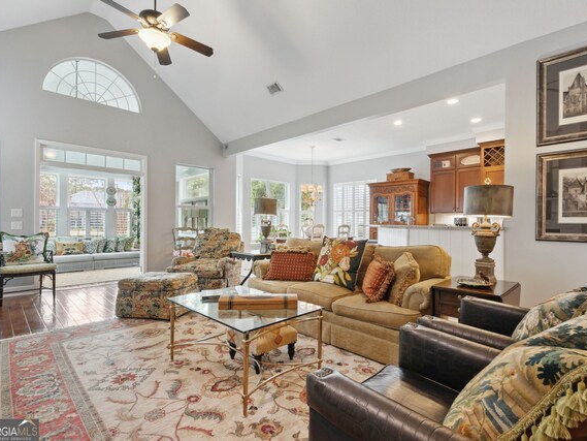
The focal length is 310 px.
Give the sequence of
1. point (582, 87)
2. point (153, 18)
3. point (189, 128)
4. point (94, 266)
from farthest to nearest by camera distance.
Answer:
point (94, 266)
point (189, 128)
point (153, 18)
point (582, 87)

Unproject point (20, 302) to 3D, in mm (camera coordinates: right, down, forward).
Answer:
(-3686, 1101, 4345)

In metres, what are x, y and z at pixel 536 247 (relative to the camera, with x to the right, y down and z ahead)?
(2.29, 0.25, 2.86)

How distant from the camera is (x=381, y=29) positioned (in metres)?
3.37

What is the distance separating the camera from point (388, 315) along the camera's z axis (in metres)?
2.47

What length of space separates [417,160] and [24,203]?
301 inches

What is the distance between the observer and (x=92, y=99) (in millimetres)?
5378

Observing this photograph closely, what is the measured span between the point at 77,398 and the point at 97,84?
17.1ft

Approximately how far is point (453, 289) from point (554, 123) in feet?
6.00

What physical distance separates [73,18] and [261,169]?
480 centimetres

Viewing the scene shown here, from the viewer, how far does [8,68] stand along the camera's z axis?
181 inches

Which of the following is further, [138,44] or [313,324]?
[138,44]

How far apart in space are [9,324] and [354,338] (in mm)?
3632

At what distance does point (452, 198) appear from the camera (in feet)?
21.4

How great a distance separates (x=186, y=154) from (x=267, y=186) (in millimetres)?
2938

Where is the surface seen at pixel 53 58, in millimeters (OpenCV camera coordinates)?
(-3711, -2505, 4959)

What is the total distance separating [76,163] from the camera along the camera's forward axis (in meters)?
5.31

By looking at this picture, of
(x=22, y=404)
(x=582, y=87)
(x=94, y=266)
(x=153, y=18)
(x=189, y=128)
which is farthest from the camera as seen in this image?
(x=94, y=266)

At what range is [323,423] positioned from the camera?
108cm

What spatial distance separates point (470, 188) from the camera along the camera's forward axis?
256 cm

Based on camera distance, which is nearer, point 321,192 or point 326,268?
point 326,268

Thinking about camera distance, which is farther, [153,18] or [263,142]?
[263,142]

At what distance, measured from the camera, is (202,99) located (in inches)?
236
